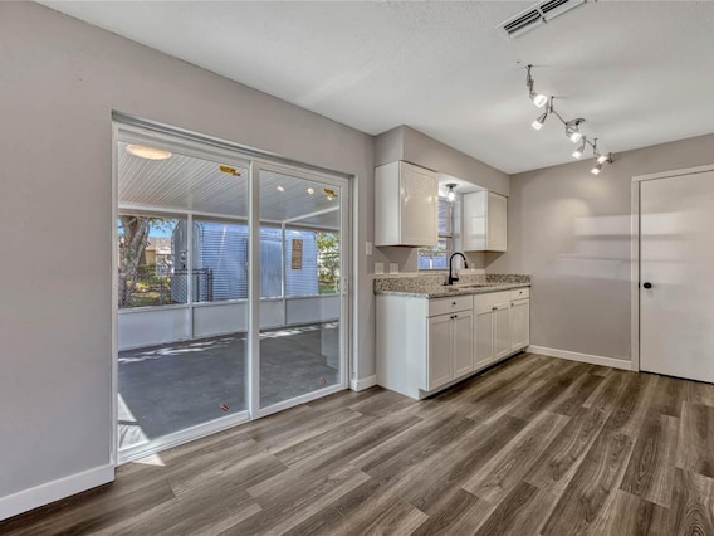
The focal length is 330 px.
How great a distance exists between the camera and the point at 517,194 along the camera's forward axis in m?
4.71

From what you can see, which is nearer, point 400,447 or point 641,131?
point 400,447

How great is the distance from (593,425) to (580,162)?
3221mm

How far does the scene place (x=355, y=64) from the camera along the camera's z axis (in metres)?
2.22

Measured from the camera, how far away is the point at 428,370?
2920 mm

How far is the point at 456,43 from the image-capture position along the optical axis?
1.98m

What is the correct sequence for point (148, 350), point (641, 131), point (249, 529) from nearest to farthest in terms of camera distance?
point (249, 529) < point (148, 350) < point (641, 131)

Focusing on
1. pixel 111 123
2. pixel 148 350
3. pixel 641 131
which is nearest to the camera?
pixel 111 123

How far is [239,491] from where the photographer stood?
1802 millimetres

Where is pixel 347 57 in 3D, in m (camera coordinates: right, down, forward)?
(-0.06, -1.38, 2.14)

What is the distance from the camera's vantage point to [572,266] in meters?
4.16

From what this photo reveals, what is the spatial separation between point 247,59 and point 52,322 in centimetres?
193

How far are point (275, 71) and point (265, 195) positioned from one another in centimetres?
92

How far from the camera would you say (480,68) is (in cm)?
222

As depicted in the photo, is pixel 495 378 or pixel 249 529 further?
pixel 495 378

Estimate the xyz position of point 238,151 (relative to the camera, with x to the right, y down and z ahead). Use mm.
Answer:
(-918, -901, 2553)

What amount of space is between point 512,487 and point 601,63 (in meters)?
2.71

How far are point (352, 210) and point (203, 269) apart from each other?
1.50 metres

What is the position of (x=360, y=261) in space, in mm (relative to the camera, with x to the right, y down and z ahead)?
(36, -68, 3277)

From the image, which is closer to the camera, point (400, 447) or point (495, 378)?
point (400, 447)

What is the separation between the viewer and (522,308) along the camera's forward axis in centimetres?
435

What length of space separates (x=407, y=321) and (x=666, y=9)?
2.62 m

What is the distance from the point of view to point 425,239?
3.45 metres
